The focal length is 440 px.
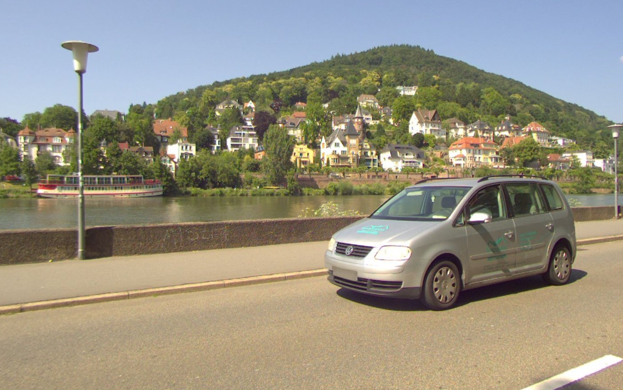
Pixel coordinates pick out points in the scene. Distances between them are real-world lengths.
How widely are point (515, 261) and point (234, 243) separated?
5.93m

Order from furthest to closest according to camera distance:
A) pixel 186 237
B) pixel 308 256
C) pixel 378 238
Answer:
pixel 186 237
pixel 308 256
pixel 378 238

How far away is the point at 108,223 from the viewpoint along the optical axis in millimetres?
8674

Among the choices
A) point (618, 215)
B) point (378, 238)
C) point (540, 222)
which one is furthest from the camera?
point (618, 215)

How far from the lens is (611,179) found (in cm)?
1991

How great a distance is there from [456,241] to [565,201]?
9.55ft

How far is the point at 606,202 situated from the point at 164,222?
19601 millimetres

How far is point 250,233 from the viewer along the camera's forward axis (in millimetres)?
10240

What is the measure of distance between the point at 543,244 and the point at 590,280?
1069 millimetres

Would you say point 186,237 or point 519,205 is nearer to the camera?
point 519,205

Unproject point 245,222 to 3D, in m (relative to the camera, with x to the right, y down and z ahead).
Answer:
(-1.56, 0.63, 10.16)

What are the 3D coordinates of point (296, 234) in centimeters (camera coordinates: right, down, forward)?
(-39, 95, 1092)

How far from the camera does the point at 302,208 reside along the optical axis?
12.5m

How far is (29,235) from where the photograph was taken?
25.3 ft

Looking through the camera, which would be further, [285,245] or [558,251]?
[285,245]

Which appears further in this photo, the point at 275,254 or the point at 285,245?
the point at 285,245

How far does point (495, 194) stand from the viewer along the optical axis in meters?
6.35

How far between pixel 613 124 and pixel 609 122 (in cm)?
34

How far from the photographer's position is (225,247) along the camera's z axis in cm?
978

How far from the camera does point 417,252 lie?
5.89 metres

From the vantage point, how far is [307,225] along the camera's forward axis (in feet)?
36.5

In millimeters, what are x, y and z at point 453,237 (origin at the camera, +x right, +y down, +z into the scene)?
(1833, 517, 5763)

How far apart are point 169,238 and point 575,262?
7486 millimetres
